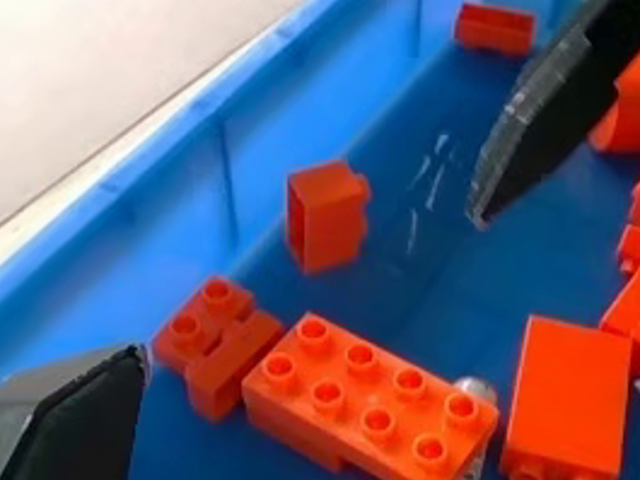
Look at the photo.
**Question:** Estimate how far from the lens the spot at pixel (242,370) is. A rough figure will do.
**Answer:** 24 cm

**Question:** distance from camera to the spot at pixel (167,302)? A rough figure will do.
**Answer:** 25 cm

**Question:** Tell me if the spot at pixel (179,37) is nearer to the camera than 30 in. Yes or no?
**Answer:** Yes

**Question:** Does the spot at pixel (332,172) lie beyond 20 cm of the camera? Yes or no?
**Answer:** Yes

